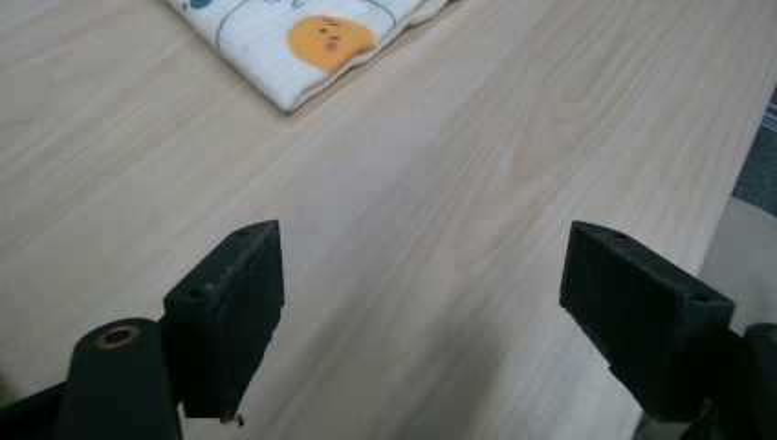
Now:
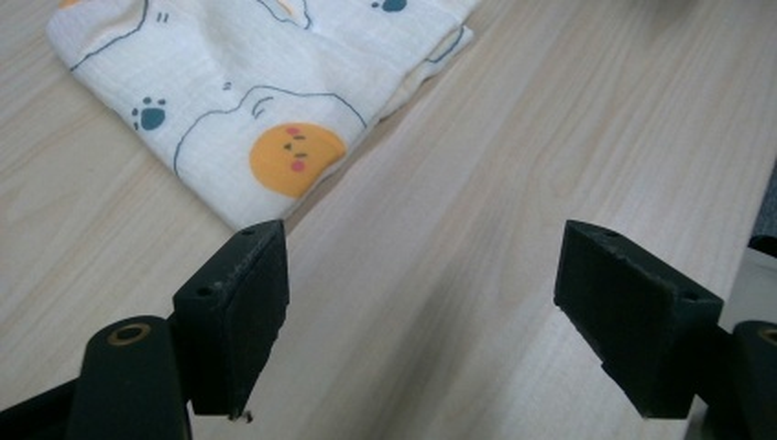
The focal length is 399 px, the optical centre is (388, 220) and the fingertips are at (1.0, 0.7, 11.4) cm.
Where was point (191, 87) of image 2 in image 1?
out of view
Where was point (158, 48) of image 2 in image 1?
out of view
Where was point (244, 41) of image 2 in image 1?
out of view
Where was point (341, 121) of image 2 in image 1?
[373, 18]
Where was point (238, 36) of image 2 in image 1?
out of view
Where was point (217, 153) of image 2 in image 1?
[257, 29]
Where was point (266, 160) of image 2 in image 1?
[302, 39]
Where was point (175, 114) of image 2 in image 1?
out of view
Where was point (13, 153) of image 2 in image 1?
[65, 27]
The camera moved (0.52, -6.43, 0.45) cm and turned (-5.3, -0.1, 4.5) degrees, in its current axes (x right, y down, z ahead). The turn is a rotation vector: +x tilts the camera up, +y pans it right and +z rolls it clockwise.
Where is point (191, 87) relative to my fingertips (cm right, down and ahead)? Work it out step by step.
Match in image 1: out of view, so can't triangulate
Depth ≈ 16.6 cm
Right of the camera = (x − centre x) × depth / focal length = (191 − 388) × 16.6 / 399 = -8.2 cm
Down from the camera = (y − centre y) × depth / focal length = (87 − 220) × 16.6 / 399 = -5.5 cm
Offset = (right, down, depth) − fingertips = (-8.2, -5.5, 16.6) − (1.0, 0.7, 11.4) = (-9.2, -6.2, 5.2) cm
Would the fingertips close on that exact spot? no
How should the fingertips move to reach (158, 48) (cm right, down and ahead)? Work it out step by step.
Match in image 1: out of view, so can't triangulate
Depth ≈ 17.3 cm
Right of the camera = (x − centre x) × depth / focal length = (158 − 388) × 17.3 / 399 = -10.0 cm
Down from the camera = (y − centre y) × depth / focal length = (48 − 220) × 17.3 / 399 = -7.5 cm
Offset = (right, down, depth) − fingertips = (-10.0, -7.5, 17.3) − (1.0, 0.7, 11.4) = (-11.0, -8.2, 5.9) cm
Would the fingertips close on that exact spot? no
